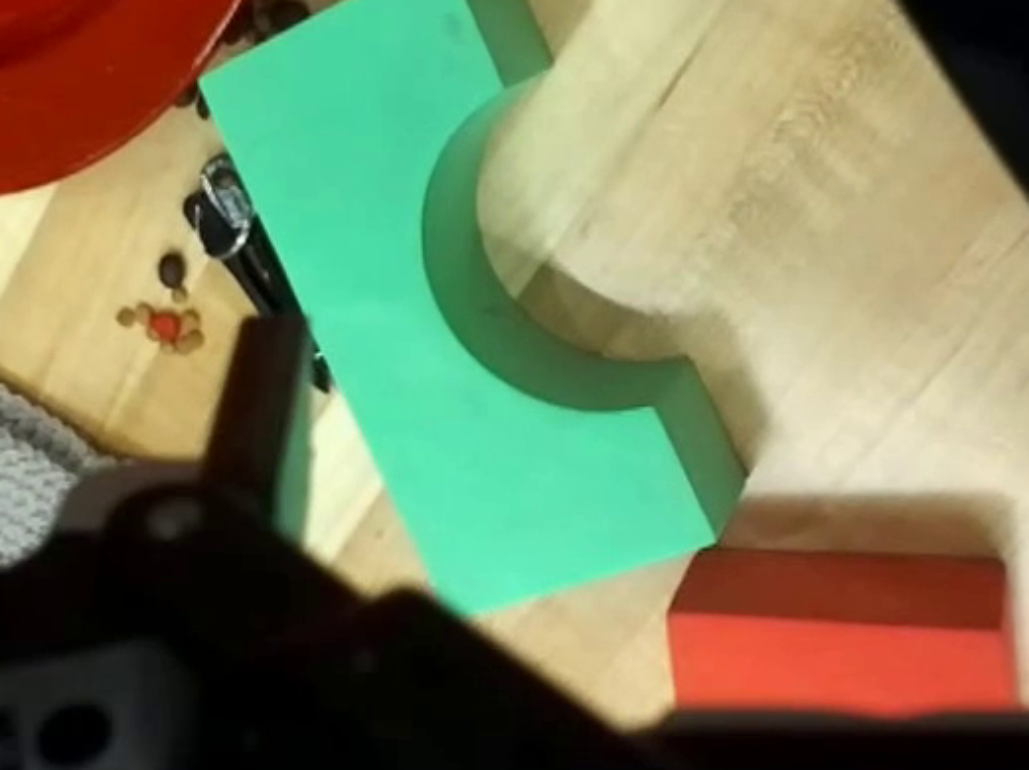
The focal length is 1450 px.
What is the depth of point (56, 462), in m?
0.443
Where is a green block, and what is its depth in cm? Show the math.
Position in the image: (554, 455)
Opposite edges: (343, 2), (608, 573)
Size in pixels = √((608 − 343)² + (573 − 2)²) = 629 px
Real size ≈ 15.2 cm
Distance from the camera = focal length × real size / size in pixels = 1450 × 15.2 / 629 = 35.0 cm
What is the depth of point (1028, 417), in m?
0.343
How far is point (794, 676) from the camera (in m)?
0.343
